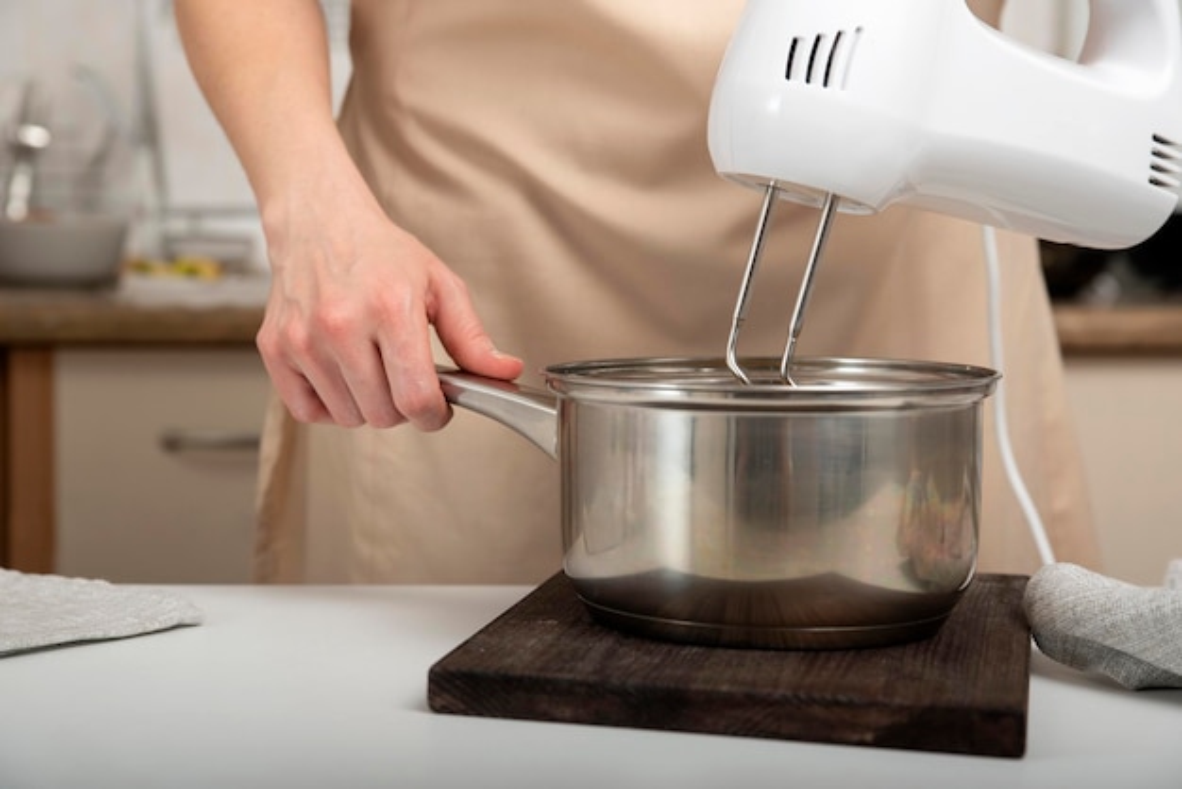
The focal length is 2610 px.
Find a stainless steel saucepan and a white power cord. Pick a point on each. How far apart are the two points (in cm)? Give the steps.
Stainless steel saucepan: at (758, 491), depth ≈ 99.4 cm
White power cord: at (1001, 404), depth ≈ 140.2 cm
Gap across the image ≈ 16.0 cm
Depth gap = 140.2 − 99.4 = 40.8 cm
Distance = √(gap across the image² + depth gap²) = √(16.0² + 40.8²) = 43.8 cm
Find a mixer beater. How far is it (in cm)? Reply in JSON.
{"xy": [801, 293], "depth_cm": 103.2}
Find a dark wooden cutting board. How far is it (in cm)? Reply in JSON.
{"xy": [756, 682], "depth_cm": 96.3}
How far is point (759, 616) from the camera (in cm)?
100.7
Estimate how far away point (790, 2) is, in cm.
100.3
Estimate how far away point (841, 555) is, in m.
1.00
